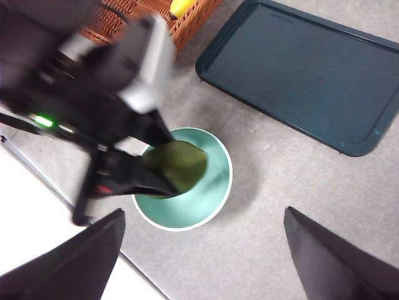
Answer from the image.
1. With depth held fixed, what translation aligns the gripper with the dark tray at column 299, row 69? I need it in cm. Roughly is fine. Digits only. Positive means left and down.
-13, -3
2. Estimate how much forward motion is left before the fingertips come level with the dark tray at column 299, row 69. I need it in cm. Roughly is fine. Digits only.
29
